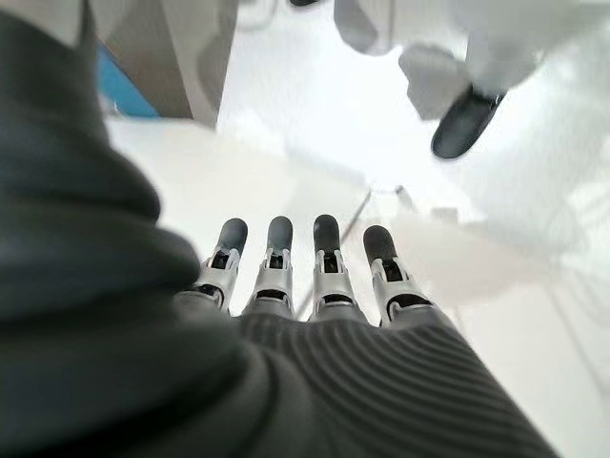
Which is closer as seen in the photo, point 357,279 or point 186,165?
point 357,279

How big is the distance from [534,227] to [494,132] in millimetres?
186

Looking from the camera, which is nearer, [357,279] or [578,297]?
[357,279]

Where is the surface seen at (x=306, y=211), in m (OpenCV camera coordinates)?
(0.035, -0.025, 0.381)

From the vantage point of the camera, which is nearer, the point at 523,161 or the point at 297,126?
the point at 523,161

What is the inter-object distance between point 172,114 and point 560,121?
2.319ft

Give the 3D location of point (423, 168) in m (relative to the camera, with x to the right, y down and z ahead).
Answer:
(0.281, -0.121, 0.558)

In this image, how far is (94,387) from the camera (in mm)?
42

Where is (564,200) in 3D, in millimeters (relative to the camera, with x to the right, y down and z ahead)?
(487, -49, 480)

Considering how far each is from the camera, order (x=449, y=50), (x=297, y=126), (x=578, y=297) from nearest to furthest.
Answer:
1. (x=578, y=297)
2. (x=449, y=50)
3. (x=297, y=126)

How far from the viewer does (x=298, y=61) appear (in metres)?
0.60

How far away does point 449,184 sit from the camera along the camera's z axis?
1.796ft

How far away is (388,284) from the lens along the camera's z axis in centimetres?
9.9

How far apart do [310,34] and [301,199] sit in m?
0.39

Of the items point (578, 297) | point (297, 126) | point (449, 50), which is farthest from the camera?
point (297, 126)

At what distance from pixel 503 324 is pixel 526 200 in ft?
1.22

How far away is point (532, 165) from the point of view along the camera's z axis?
48.9 centimetres

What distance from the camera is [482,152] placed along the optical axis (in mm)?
513

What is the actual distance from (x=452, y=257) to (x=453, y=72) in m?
0.34

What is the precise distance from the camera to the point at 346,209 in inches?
17.11

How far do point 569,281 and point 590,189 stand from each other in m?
0.19

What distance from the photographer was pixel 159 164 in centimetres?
38.8

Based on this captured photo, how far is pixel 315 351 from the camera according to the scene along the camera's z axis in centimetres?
6.4
